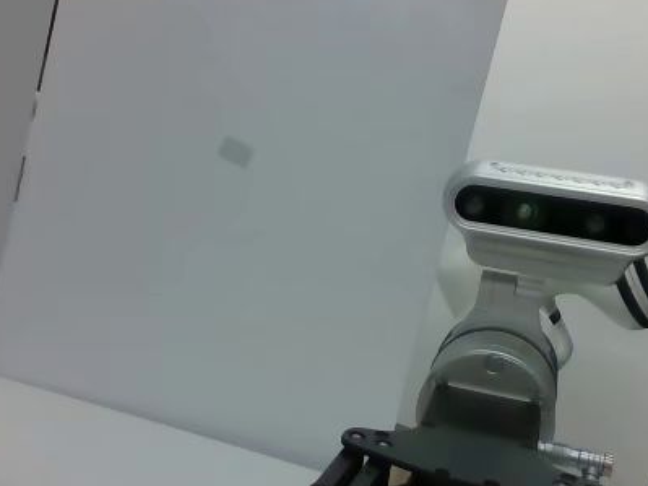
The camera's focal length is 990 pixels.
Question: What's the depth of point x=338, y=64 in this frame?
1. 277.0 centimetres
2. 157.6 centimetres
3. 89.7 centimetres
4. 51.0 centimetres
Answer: 3

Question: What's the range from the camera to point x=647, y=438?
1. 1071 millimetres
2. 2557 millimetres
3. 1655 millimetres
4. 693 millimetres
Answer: 3

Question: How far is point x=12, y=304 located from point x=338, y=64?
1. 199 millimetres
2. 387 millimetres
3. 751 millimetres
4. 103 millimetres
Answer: 2

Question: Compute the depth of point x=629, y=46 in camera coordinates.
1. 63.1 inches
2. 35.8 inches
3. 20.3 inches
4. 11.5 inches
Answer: 1

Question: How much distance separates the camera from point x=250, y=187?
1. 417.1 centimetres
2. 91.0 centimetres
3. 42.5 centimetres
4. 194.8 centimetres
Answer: 2

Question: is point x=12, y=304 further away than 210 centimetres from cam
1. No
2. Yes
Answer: 1

